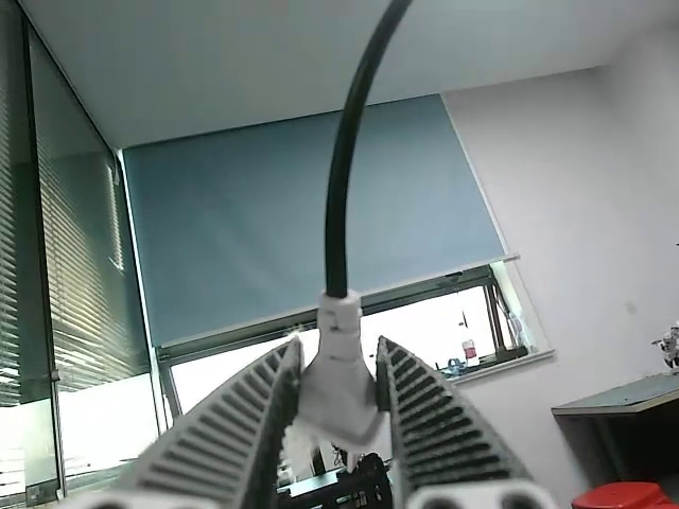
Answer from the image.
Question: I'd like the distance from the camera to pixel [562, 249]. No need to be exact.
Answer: 199 cm or so.

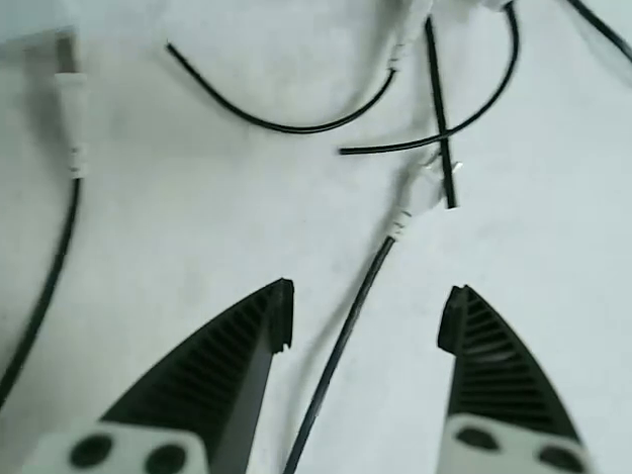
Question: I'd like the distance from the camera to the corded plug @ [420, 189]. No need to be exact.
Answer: 24 cm or so.

